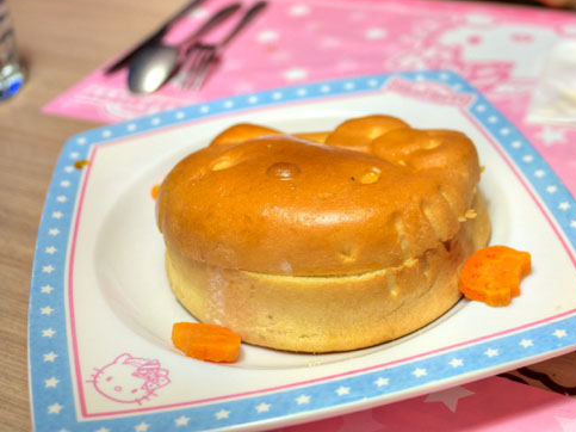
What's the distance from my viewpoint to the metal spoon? about 74.3 cm
